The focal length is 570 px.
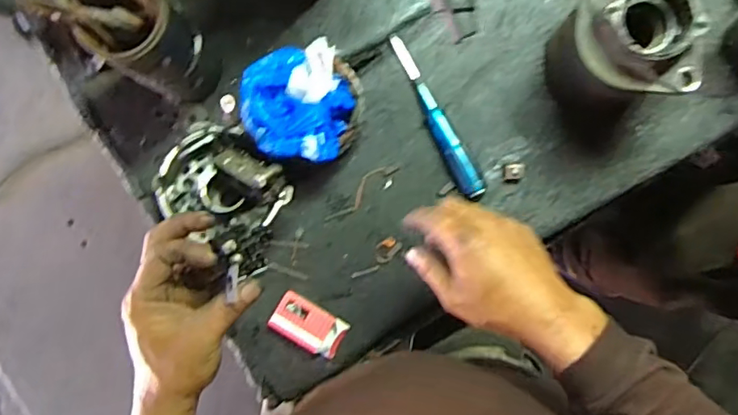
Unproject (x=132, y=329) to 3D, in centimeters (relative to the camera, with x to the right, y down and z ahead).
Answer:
(-17.6, 9.1, 42.2)

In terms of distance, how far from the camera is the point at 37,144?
1.564m

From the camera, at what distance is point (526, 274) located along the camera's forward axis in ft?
1.443

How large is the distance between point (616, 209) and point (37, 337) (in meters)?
1.564

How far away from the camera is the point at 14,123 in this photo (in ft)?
5.147

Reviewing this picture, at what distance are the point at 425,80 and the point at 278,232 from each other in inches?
9.48

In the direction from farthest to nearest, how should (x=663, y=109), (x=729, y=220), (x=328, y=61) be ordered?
(x=729, y=220), (x=663, y=109), (x=328, y=61)

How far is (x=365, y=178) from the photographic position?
2.117 feet

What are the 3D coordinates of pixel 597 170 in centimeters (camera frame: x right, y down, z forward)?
(25.3, -4.1, 62.9)

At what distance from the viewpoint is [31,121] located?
1.567 metres

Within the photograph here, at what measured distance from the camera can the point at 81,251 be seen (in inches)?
60.94

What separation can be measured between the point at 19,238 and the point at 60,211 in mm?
146

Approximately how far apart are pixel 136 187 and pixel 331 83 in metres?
0.263

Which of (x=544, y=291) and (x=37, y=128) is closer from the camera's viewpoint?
(x=544, y=291)

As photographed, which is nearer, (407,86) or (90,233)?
(407,86)

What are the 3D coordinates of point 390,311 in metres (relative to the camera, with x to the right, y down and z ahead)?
(0.025, 0.120, 0.656)

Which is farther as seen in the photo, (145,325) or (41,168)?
(41,168)

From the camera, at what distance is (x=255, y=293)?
0.437 m

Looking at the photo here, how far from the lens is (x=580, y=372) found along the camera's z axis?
1.354 feet

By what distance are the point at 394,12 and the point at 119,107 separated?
33.4cm

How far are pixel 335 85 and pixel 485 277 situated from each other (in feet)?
0.847

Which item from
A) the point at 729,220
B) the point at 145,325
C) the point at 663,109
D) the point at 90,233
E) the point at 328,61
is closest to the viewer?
the point at 145,325

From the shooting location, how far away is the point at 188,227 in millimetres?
448
